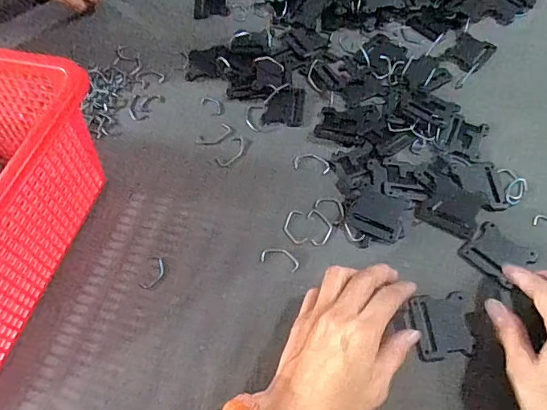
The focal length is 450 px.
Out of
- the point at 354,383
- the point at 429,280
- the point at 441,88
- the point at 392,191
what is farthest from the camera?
the point at 441,88

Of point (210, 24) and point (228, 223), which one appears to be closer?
point (228, 223)

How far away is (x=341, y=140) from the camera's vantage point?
45.3 centimetres

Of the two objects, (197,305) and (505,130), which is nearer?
(197,305)

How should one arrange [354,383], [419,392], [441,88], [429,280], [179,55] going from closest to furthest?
[354,383], [419,392], [429,280], [441,88], [179,55]

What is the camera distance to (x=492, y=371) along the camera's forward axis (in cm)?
32.1

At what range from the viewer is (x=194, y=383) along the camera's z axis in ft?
1.136

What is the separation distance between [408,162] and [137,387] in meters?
0.304

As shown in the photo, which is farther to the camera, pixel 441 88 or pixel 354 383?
pixel 441 88

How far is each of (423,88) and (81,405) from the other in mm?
428

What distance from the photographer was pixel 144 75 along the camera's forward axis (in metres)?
0.545

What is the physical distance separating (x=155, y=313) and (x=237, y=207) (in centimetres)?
11.7

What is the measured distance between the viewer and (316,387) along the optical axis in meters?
0.277

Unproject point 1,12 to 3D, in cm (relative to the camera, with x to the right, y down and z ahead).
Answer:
(-39.4, -28.0, 67.9)

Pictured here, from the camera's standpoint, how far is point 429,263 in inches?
14.76

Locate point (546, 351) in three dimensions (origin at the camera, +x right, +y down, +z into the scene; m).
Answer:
(0.179, 0.096, 0.282)

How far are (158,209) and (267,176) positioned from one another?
109mm

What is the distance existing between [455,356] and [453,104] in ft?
0.842

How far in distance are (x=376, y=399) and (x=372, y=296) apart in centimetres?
6.9

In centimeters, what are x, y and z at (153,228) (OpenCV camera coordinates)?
(-11.1, 2.2, 42.5)

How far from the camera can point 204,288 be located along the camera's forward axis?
0.386 m

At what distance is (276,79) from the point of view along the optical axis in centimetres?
50.1

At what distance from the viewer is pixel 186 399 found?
34.2 cm
